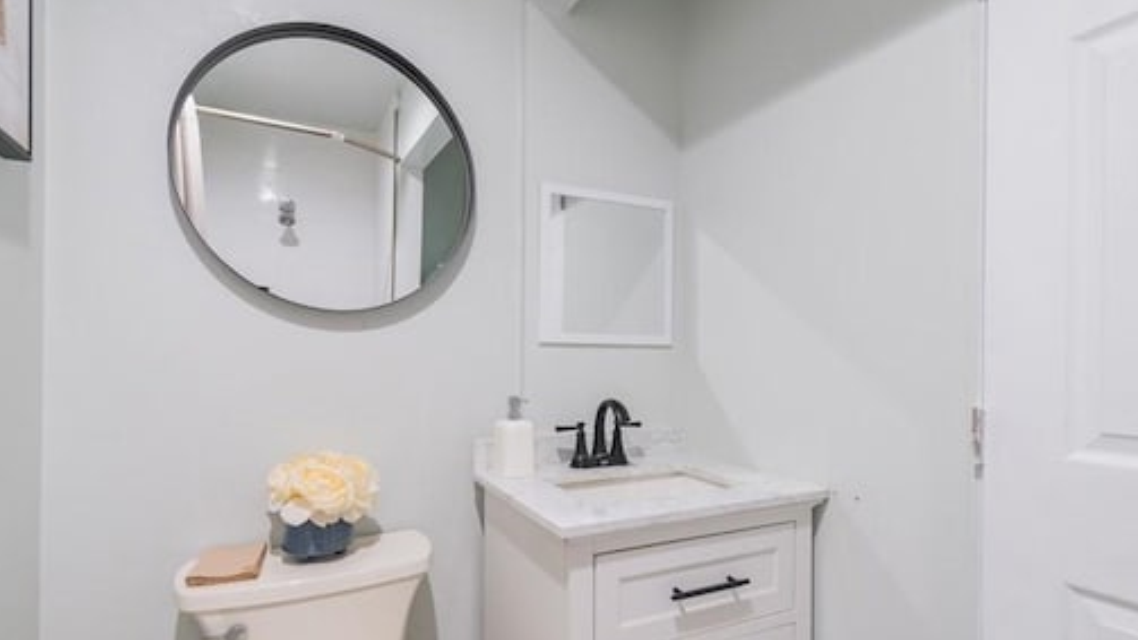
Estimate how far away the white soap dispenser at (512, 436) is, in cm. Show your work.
Edges: (512, 395), (512, 477)
Physical size ≈ 20.5 cm
Apparent size = 477 − 395 = 82 px
Focal length ≈ 550 px
Depth = focal length × physical size / apparent size = 550 × 20.5 / 82 = 137.5 cm
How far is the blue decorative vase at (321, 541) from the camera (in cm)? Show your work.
Edges: (280, 542), (353, 541)
Physical size ≈ 15.2 cm
Apparent size = √((353 − 280)² + (542 − 541)²) = 73 px
Depth = focal length × physical size / apparent size = 550 × 15.2 / 73 = 114.5 cm
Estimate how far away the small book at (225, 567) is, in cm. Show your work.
Edges: (188, 571), (264, 561)
Physical size ≈ 15.3 cm
Apparent size = √((264 − 188)² + (571 − 561)²) = 77 px
Depth = focal length × physical size / apparent size = 550 × 15.3 / 77 = 109.3 cm
